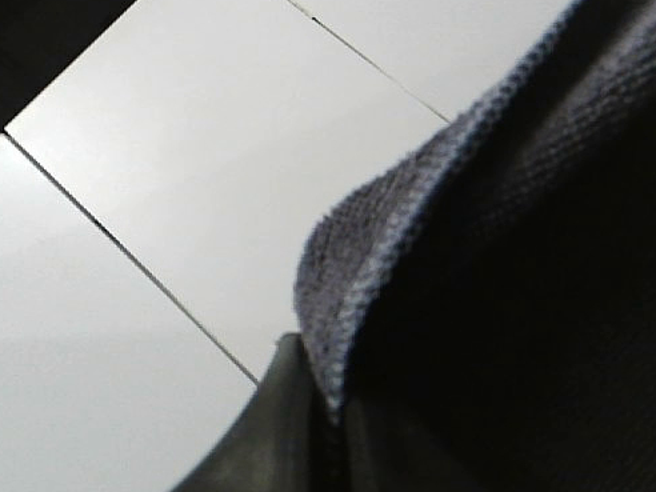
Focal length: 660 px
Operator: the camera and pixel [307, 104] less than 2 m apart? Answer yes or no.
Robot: Yes
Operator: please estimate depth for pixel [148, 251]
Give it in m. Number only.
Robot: 0.831
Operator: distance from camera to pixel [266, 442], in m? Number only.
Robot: 0.083
